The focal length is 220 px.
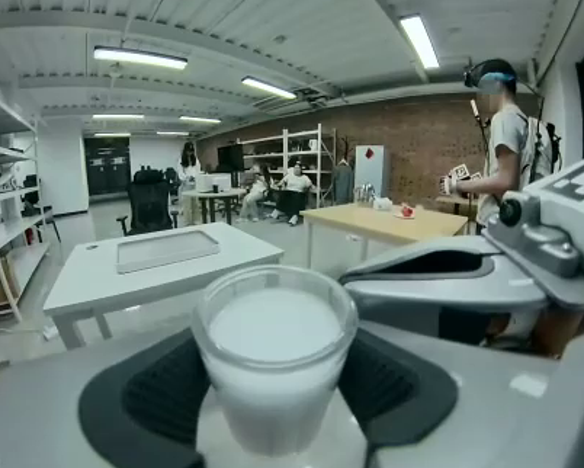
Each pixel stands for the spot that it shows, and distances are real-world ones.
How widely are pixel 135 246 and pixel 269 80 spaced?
3.641m

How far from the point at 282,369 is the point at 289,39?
2.988m

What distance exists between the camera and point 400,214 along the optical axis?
1.330 metres

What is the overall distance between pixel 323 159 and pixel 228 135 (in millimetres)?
2752

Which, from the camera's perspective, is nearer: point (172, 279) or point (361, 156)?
point (172, 279)

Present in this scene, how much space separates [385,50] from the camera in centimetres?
209.0

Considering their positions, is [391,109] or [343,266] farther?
[391,109]

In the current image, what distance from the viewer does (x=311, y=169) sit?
4.198 metres

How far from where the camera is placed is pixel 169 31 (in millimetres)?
1463

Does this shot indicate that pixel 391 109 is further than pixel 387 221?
Yes

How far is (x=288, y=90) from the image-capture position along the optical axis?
2.987 metres

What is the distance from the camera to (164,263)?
0.570 meters

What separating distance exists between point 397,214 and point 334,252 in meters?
1.303

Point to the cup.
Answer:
(273, 349)

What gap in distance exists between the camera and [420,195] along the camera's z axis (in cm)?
320.7

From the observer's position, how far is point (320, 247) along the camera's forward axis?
2701 mm

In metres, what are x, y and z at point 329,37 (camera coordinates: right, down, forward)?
(0.458, -2.207, 1.926)

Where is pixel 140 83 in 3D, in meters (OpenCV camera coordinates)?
(-2.408, -2.394, 2.571)
